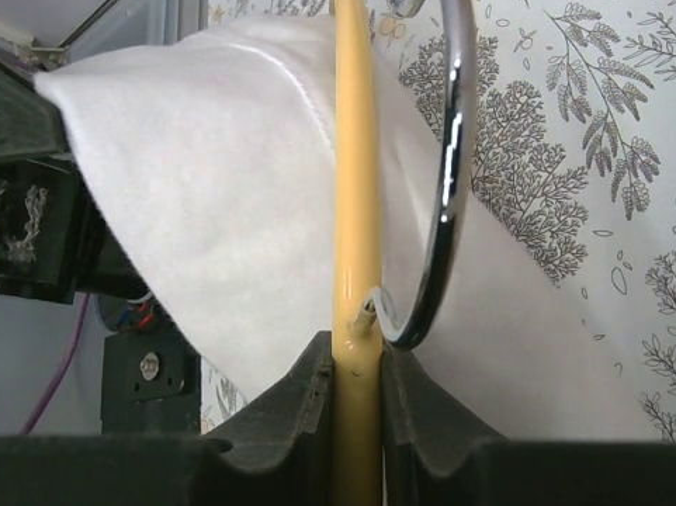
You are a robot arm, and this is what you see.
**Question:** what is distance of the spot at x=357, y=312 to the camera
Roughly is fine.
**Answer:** Roughly 122 millimeters

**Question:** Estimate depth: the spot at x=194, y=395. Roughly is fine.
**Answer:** Roughly 367 millimeters

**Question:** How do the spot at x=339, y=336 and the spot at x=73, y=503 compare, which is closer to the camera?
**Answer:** The spot at x=73, y=503

